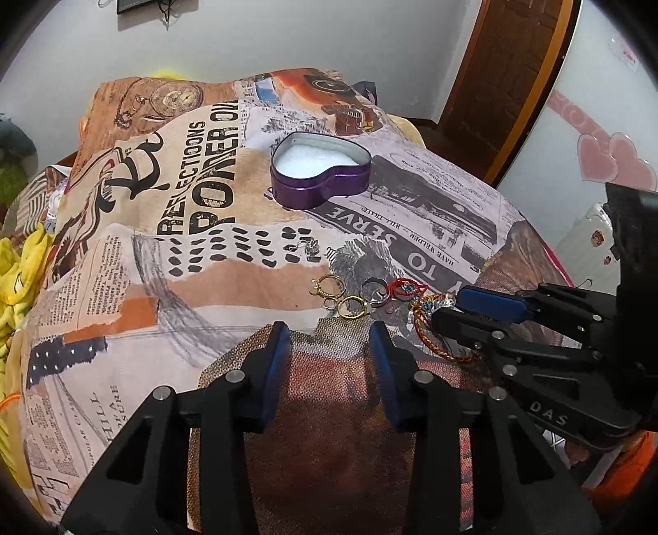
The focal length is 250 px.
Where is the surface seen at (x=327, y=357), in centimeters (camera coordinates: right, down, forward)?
(-0.1, 5.3, 14.0)

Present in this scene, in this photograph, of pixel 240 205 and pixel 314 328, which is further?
pixel 240 205

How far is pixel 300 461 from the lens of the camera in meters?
0.092

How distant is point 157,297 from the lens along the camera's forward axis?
123mm

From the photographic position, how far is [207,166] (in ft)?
0.769

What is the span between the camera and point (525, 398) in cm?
6.8

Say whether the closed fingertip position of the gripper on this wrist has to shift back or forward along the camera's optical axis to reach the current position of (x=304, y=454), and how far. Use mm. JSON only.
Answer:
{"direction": "back", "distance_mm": 36}

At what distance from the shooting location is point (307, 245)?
19.9 cm

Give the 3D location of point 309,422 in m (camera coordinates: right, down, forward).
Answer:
(-0.010, 0.077, 0.107)

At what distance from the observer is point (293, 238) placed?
7.99 inches

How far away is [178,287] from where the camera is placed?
135 millimetres

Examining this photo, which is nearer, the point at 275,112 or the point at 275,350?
the point at 275,350

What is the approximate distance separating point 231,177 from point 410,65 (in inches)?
74.64

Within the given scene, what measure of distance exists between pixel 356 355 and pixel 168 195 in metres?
0.221

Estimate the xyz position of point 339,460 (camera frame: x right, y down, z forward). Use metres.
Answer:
(0.005, 0.094, 0.096)

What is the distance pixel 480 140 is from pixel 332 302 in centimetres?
203.7

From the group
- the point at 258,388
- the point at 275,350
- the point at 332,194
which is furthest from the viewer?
the point at 332,194

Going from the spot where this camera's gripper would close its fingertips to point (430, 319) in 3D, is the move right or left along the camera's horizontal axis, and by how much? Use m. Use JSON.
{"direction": "right", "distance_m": 0.070}

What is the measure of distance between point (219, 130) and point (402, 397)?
1.136ft

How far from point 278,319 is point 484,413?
0.391 ft

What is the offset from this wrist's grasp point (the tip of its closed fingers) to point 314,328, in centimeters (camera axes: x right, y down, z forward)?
(-0.9, 0.4, 2.4)

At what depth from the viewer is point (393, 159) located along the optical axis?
295mm

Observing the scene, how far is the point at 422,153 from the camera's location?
32.6 centimetres

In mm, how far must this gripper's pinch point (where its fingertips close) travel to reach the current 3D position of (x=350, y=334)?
28

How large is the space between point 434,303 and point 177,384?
0.560 feet

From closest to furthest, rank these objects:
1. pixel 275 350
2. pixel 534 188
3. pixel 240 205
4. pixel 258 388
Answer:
pixel 258 388, pixel 275 350, pixel 240 205, pixel 534 188

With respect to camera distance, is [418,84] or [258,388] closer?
[258,388]
